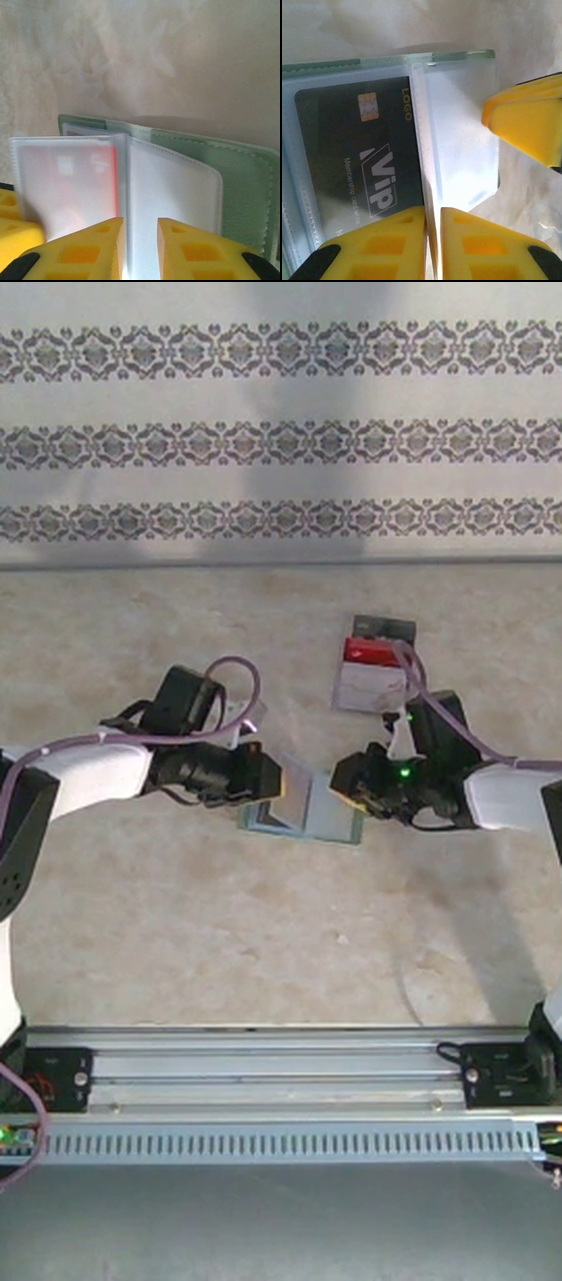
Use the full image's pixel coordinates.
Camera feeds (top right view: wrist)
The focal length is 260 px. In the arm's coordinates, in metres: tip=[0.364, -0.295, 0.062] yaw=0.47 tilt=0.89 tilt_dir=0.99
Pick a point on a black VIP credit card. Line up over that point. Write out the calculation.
Black VIP credit card: pixel (358, 143)
Spot straight below the gripper: (383, 199)
Error right in the picture ≈ -0.010 m
Error up in the picture ≈ 0.026 m
Picture right, in the arm's axes = (cos(yaw), sin(yaw)) = (cos(0.47), sin(0.47)) = (0.892, 0.453)
Picture up, in the arm's axes = (-sin(yaw), cos(yaw)) = (-0.453, 0.892)
Move = error right × picture right + error up × picture up = -0.010 × (0.892, 0.453) + 0.026 × (-0.453, 0.892) = (-0.021, 0.019) m
New position = tip + move = (0.364, -0.295) + (-0.021, 0.019) = (0.343, -0.276) m
Distance to move = √((-0.021)² + 0.019²) = 0.028 m
Lined up before moving (within 0.02 m)? 0.028 ≥ 0.02, so no
